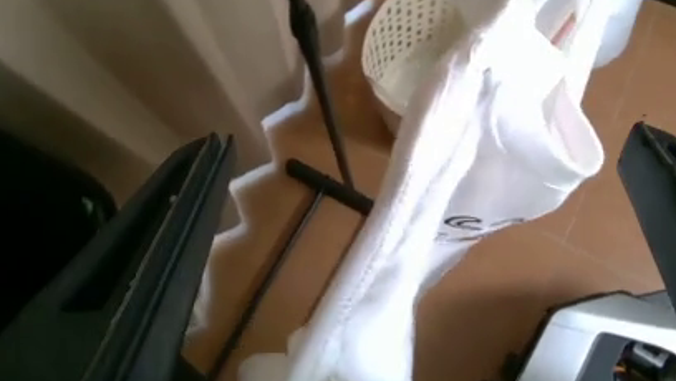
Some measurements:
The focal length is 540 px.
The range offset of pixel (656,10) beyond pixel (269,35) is 0.9 feet.
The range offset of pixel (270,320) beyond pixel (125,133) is 1.6 feet.
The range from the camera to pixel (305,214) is 4.7 feet.
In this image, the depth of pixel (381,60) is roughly 4.4 feet.
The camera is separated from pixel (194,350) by 4.5 feet.
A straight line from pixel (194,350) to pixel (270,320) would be 0.6 feet long.
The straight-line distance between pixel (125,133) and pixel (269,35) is 1.5 feet.
